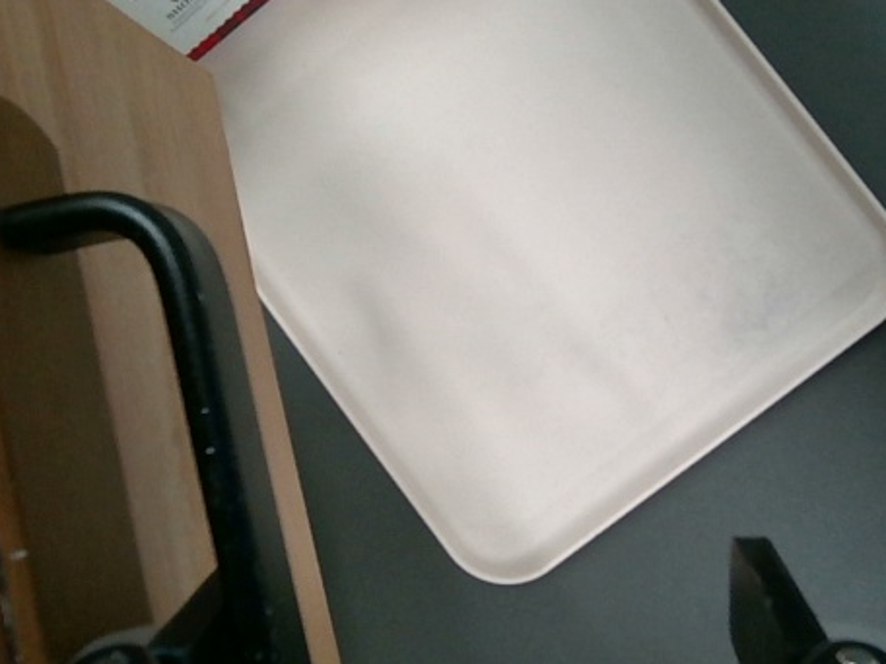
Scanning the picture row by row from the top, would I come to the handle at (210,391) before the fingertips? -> Yes.
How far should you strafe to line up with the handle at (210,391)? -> 0.043 metres to the left.
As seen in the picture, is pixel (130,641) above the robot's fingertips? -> No.
